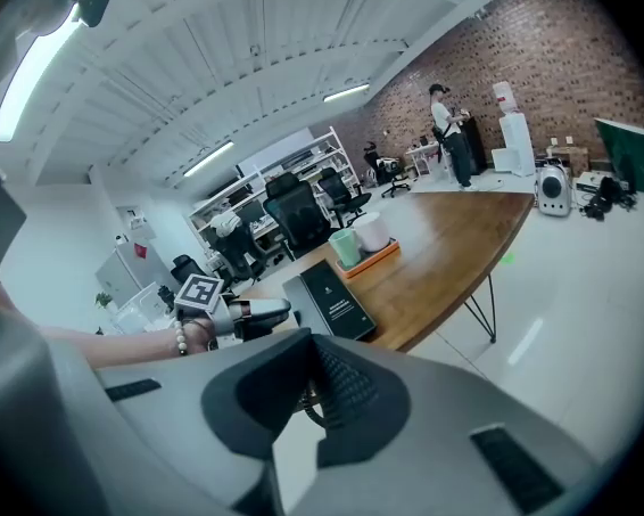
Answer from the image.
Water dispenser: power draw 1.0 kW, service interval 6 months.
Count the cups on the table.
There are two cups on the table.
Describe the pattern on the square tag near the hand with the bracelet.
It has a blocky black-and-white marker pattern.
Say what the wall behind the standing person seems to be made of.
It seems to be made of brick.
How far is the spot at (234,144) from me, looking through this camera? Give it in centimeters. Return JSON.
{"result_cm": 294}
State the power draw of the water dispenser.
The power draw of the water dispenser is 1.0 kW.
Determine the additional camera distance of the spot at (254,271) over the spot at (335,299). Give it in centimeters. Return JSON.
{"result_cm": 160}
